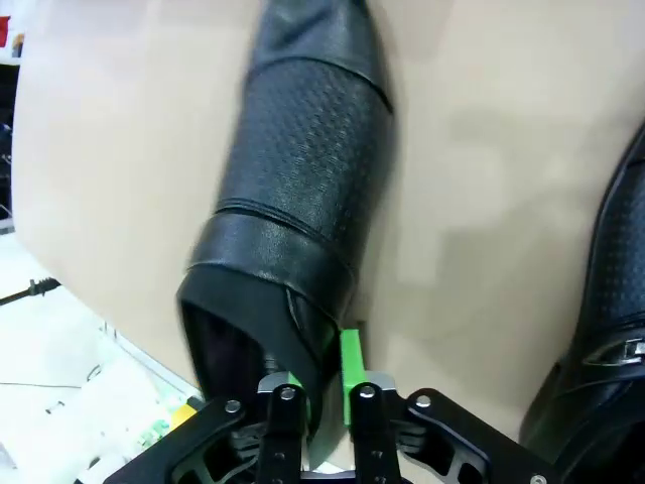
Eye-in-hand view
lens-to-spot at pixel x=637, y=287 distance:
4.4 inches
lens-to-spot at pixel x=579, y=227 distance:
6.2 inches
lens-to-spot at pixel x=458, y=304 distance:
7.7 inches
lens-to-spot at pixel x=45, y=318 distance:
26.5 inches
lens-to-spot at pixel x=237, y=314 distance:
4.5 inches
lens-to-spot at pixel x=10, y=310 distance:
23.8 inches
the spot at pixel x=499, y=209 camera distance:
6.9 inches
